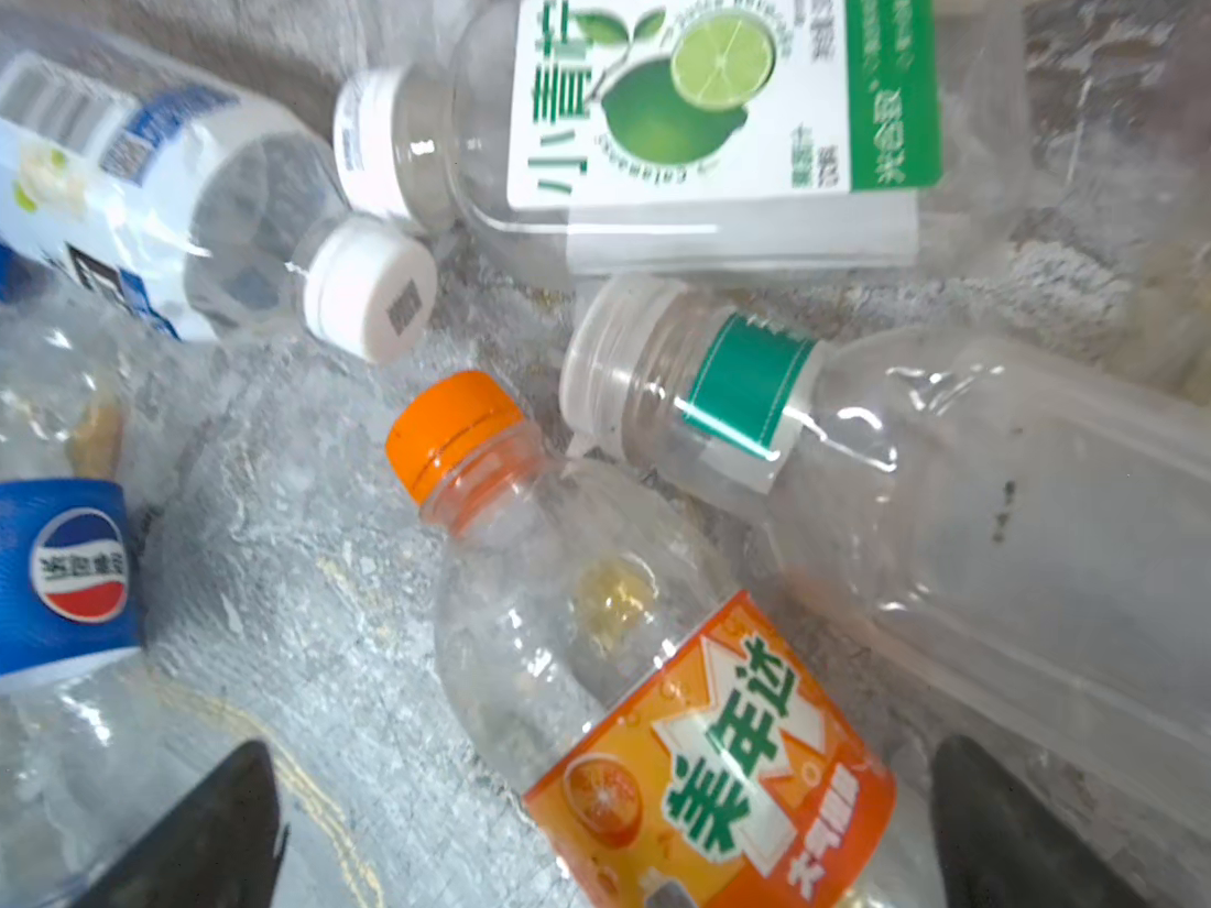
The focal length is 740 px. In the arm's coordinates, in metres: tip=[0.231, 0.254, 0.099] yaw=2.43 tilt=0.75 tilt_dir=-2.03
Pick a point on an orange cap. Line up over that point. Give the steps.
Orange cap: at (466, 407)
Where the gripper would land: (632, 733)
Gap right in the image: about -0.038 m
Gap up in the image: about 0.056 m
Image right, in the arm's axes = (cos(yaw), sin(yaw)) = (cos(2.43), sin(2.43)) = (-0.757, 0.653)
Image up, in the arm's axes = (-sin(yaw), cos(yaw)) = (-0.653, -0.757)
Move = gap right * image right + gap up * image up = -0.038 * (-0.757, 0.653) + 0.056 * (-0.653, -0.757) = (-0.008, -0.067) m
Goal = tip + move = (0.231, 0.254) + (-0.008, -0.067) = (0.223, 0.187) m
Distance to move = sqrt((-0.008)^2 + (-0.067)^2) = 0.067 m
Lined up already (within 0.02 m)? 0.067 >= 0.02, so no
